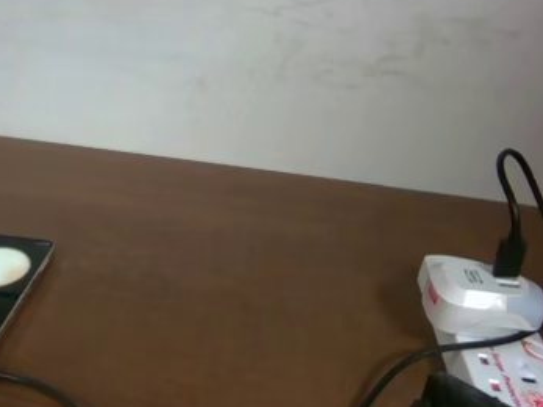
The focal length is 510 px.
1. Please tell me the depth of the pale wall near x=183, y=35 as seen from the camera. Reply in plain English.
From the viewpoint of this photo, the pale wall near x=183, y=35 is 22.2 inches away.
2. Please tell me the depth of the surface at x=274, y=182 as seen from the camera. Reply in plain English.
From the viewpoint of this photo, the surface at x=274, y=182 is 23.9 inches away.
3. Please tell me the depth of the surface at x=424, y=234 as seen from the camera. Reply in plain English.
From the viewpoint of this photo, the surface at x=424, y=234 is 21.4 inches away.
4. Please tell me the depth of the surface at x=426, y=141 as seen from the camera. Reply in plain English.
From the viewpoint of this photo, the surface at x=426, y=141 is 24.2 inches away.
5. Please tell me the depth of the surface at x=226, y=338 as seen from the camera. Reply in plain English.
From the viewpoint of this photo, the surface at x=226, y=338 is 14.1 inches away.
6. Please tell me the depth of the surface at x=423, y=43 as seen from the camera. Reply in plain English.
From the viewpoint of this photo, the surface at x=423, y=43 is 22.3 inches away.
